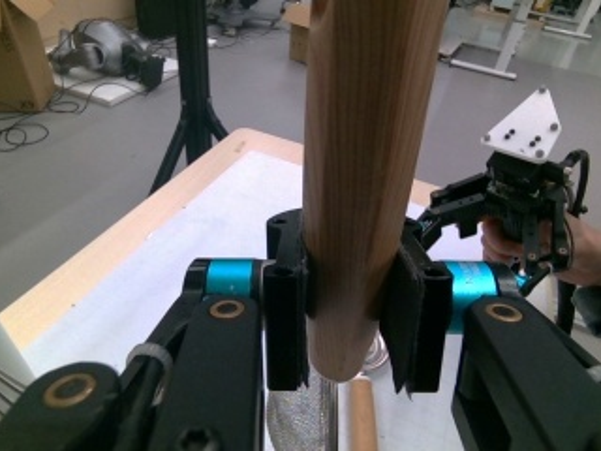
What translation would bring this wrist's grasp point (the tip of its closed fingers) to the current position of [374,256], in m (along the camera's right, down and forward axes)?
(0.005, 0.000, -0.029)

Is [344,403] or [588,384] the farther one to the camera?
[344,403]

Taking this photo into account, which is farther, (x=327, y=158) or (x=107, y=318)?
(x=107, y=318)

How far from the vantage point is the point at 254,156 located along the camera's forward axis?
723 mm

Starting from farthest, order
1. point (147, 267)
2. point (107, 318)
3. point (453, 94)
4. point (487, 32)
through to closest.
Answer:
point (487, 32), point (453, 94), point (147, 267), point (107, 318)

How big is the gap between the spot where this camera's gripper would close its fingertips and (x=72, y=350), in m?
0.395

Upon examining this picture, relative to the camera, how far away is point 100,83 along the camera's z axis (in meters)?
2.246

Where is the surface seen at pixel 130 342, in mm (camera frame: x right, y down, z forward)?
(-175, 121, 418)

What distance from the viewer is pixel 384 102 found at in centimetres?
6.5

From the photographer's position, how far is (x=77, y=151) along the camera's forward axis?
1783mm

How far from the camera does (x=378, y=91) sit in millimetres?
64

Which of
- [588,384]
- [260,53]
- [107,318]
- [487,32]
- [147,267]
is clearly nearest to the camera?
[588,384]

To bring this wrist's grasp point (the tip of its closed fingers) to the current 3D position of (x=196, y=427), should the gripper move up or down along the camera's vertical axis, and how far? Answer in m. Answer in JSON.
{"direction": "down", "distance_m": 0.017}

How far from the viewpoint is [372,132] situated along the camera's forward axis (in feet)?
0.222

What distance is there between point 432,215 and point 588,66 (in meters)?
4.439

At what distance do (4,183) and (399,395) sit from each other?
5.695 ft

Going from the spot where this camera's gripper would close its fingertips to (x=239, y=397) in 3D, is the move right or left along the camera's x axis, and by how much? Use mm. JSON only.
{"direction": "left", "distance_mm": 18}

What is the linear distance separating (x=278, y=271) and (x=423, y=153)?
2181mm

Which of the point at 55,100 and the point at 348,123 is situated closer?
the point at 348,123

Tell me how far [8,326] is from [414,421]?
0.428 metres

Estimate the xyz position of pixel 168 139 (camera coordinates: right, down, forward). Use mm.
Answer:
(-636, -411, 1948)

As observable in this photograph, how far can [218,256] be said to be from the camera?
0.543 metres

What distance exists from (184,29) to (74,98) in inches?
45.79

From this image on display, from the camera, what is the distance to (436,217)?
0.384 metres

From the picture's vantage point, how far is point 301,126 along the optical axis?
2.207 m

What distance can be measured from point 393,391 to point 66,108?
2.249m

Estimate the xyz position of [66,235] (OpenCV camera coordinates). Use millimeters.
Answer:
(-803, 35, 1388)
